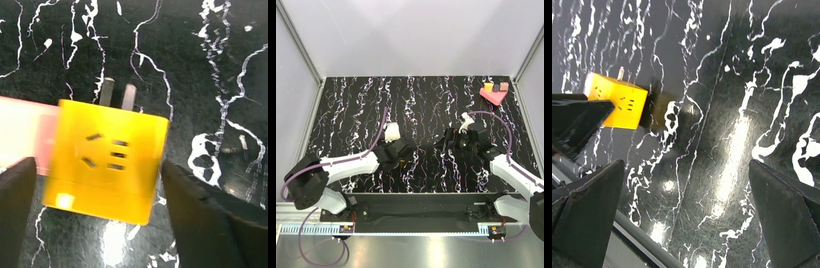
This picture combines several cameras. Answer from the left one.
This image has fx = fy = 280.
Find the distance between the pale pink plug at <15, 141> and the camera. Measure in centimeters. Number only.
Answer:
14.7
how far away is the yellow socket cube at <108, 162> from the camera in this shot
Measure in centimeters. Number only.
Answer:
14.8
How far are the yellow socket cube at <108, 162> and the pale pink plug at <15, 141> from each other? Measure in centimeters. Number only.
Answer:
5.3
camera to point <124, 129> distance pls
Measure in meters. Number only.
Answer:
0.150
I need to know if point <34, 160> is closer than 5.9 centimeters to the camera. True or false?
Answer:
False
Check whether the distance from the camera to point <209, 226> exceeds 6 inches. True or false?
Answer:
False
